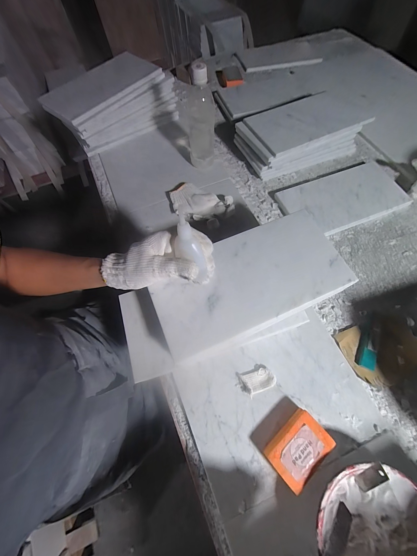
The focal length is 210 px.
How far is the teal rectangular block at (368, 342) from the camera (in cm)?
40.8
